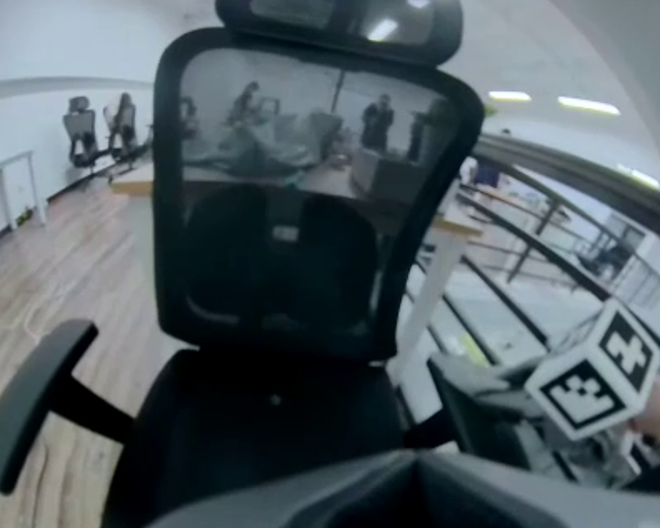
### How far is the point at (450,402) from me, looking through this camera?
24.5 cm.

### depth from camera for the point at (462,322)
72.4 cm.

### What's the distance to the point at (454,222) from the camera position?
54.5 cm.

